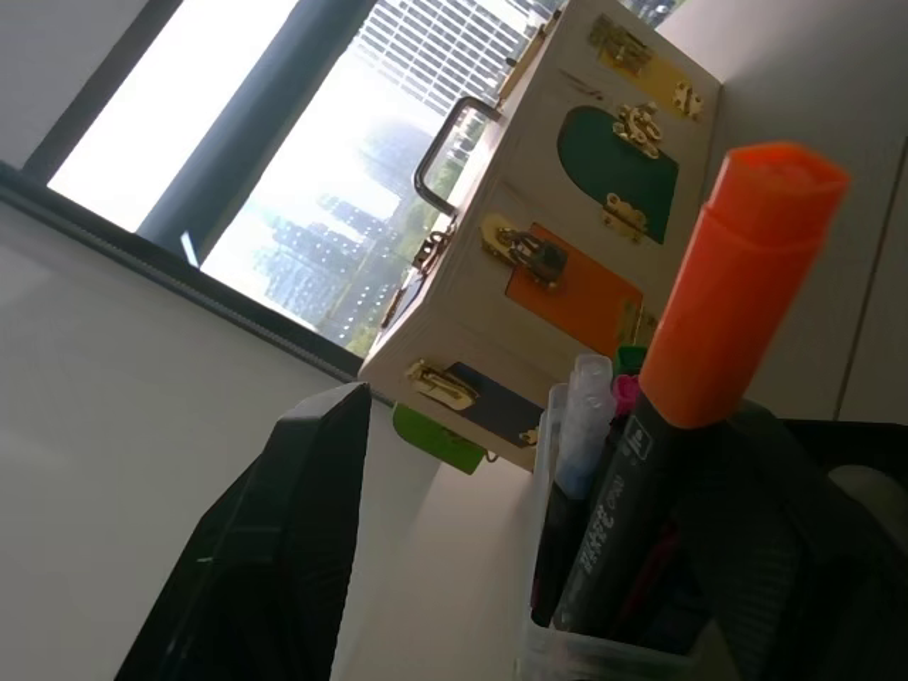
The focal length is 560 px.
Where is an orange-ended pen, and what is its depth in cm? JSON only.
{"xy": [768, 213], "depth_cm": 6.2}
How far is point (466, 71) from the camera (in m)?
1.383
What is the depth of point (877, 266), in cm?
20.0
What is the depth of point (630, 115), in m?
0.334
